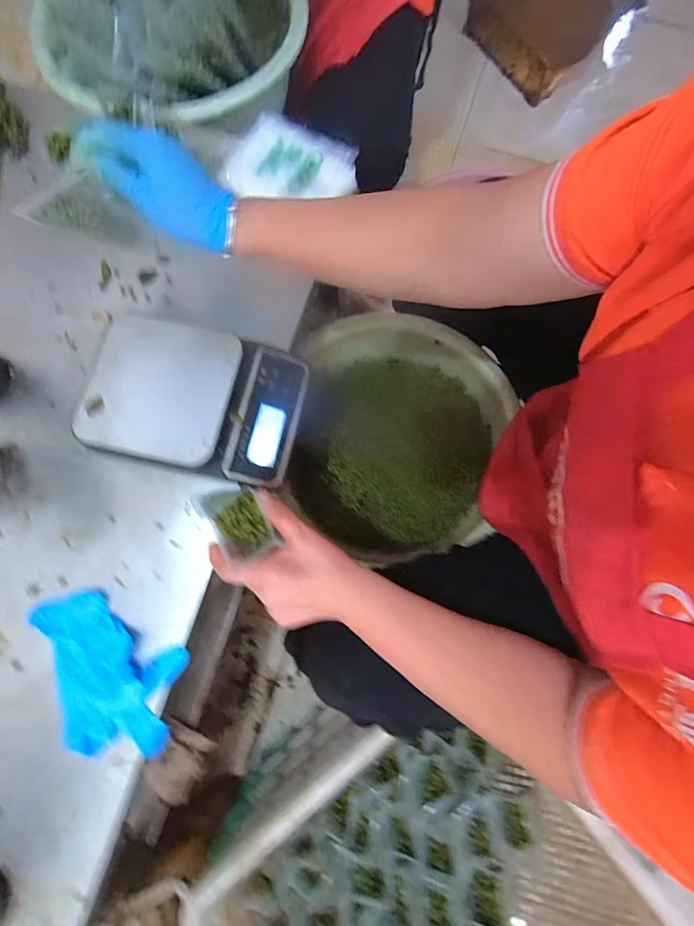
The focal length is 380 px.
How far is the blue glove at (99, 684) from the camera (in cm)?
37.2
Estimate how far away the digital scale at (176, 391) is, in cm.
40.6
